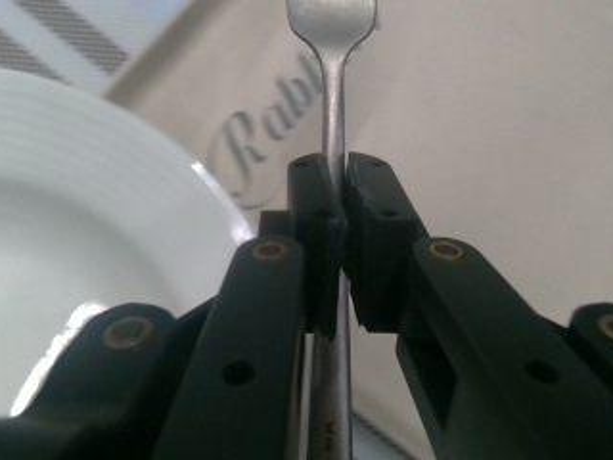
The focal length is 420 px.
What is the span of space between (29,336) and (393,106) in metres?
0.157

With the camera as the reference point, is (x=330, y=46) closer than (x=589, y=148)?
Yes

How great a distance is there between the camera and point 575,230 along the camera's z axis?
0.560ft

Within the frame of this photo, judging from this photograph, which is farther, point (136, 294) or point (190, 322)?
point (136, 294)

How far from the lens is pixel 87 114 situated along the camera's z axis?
12.2 cm

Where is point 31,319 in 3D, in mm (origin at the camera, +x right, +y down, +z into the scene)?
(-93, 30, 140)

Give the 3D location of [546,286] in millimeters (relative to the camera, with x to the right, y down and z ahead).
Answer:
(97, 23, 168)

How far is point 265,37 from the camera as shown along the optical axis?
16.4cm

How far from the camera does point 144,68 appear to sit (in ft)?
0.504

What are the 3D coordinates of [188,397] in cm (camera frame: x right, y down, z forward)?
(-1.4, 2.0, 5.0)

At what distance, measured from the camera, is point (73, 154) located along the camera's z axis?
0.404 ft

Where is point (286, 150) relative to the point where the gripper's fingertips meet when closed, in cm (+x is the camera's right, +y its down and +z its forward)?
(-1.3, -2.6, 5.3)

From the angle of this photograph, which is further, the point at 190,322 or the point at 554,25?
the point at 554,25

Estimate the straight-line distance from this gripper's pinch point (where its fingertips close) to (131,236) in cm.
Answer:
6.2

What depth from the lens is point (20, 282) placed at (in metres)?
0.140

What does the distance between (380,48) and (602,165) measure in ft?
0.347

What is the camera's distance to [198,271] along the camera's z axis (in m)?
0.125

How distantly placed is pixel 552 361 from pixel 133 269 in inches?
4.69

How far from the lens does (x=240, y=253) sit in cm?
7.9

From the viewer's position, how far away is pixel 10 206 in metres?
0.131

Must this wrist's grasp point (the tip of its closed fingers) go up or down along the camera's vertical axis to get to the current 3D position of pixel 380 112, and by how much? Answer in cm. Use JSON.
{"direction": "up", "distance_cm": 4.3}

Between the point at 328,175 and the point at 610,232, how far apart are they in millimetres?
141

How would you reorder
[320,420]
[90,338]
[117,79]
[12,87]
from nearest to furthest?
[90,338] → [320,420] → [12,87] → [117,79]

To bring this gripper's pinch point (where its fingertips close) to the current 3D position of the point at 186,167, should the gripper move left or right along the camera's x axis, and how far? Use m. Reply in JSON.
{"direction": "left", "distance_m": 0.040}

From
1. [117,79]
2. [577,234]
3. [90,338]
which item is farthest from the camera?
[577,234]

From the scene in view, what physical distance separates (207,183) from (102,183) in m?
0.032

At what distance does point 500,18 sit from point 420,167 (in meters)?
0.075
